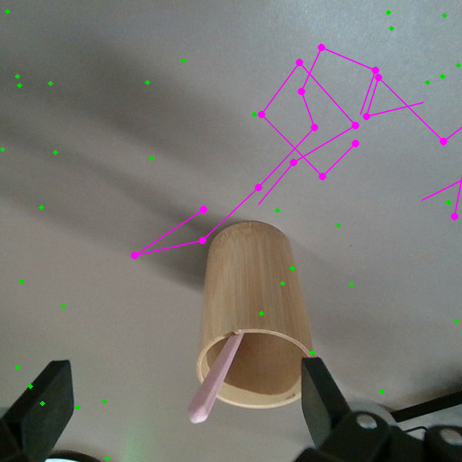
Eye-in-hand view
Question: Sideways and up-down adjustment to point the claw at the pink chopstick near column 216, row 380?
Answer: Right 13 mm, down 20 mm.

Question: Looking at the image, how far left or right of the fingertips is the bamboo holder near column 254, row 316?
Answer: Right 37 mm.

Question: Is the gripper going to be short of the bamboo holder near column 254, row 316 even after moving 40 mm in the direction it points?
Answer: Yes.

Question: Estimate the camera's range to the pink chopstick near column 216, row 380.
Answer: About 188 mm.

